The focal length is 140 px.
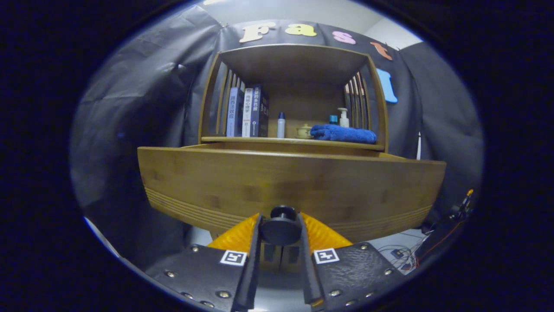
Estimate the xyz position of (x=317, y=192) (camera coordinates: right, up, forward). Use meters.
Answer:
(0.038, -0.036, 0.139)

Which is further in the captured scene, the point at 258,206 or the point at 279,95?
the point at 279,95

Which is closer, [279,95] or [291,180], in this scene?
[291,180]

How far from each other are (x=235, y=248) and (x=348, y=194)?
4.83 inches

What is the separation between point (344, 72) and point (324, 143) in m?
0.450

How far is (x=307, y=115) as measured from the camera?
0.664 m

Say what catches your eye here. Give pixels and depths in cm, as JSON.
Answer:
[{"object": "small white bottle", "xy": [281, 125], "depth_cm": 58.6}, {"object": "pump bottle", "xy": [343, 117], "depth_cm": 56.4}, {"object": "small pot", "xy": [304, 131], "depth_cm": 56.1}, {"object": "folded blue towel", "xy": [344, 134], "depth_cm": 35.4}]

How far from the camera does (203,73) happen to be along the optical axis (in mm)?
606

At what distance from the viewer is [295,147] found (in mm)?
356

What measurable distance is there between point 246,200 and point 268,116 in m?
0.603

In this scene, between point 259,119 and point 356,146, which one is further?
point 259,119

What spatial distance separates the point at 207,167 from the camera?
14.1cm

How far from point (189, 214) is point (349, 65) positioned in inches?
27.67

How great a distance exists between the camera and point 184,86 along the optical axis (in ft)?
1.792

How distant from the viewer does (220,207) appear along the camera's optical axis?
150 millimetres

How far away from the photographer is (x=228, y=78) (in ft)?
1.537

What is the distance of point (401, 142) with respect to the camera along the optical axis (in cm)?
63.7

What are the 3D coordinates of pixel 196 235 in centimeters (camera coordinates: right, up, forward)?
(-46.7, -46.8, 58.5)
